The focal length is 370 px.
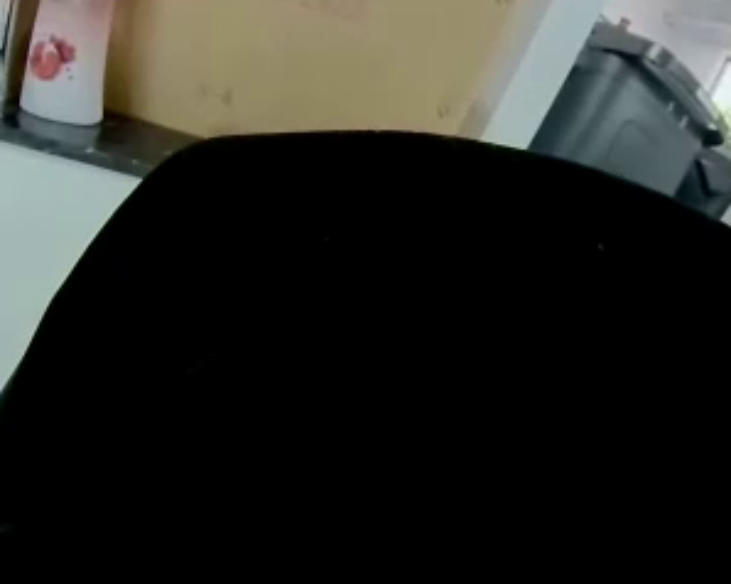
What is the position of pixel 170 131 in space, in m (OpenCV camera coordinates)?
(-0.198, -0.160, 0.332)

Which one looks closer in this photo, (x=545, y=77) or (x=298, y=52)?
(x=298, y=52)

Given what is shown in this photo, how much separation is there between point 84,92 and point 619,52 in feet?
3.058

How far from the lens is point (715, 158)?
0.878 meters

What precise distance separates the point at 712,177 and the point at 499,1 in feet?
3.951

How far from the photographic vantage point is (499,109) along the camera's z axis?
56.1 cm

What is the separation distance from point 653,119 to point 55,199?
1076 millimetres

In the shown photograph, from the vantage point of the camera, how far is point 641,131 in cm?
70.1

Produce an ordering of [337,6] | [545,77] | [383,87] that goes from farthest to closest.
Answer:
[545,77] → [383,87] → [337,6]

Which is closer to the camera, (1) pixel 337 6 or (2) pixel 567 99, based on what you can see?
(1) pixel 337 6

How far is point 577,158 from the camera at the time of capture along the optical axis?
2.440 feet

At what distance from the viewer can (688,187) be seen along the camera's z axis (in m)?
0.966

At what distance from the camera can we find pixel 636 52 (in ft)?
1.932

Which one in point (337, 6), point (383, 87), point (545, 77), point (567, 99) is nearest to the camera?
point (337, 6)

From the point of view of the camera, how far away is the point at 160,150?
11.58 inches

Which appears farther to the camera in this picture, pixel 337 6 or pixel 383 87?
pixel 383 87

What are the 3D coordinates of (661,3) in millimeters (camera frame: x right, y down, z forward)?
(2670, -2595, 2240)

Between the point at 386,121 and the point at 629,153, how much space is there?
730mm

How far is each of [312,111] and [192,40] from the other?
13.2 centimetres

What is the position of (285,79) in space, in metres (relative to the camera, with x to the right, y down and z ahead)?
(-0.076, -0.198, 0.314)

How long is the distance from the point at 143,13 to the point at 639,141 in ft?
3.185

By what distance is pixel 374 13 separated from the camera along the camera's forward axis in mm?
275

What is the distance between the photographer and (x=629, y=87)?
2.109ft
